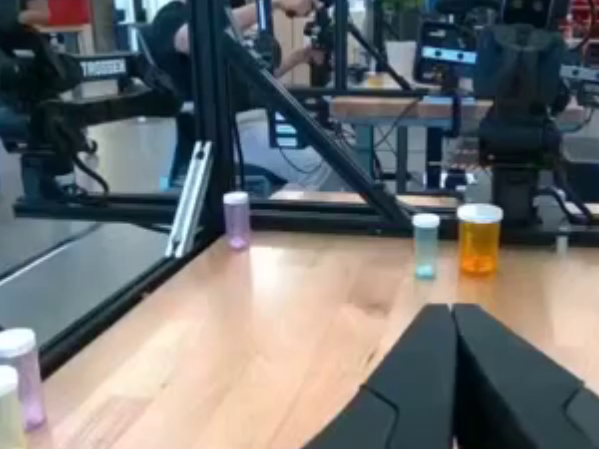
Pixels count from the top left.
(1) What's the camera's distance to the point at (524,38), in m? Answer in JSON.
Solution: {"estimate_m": 0.525}
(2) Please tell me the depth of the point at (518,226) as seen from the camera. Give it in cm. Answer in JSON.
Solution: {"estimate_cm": 72.7}
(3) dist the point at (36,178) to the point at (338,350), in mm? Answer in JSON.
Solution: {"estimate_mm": 574}
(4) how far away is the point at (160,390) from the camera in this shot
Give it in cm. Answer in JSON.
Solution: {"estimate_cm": 46.7}
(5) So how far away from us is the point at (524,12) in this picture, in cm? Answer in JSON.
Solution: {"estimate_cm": 56.4}
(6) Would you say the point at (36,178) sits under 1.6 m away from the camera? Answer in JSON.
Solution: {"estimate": true}
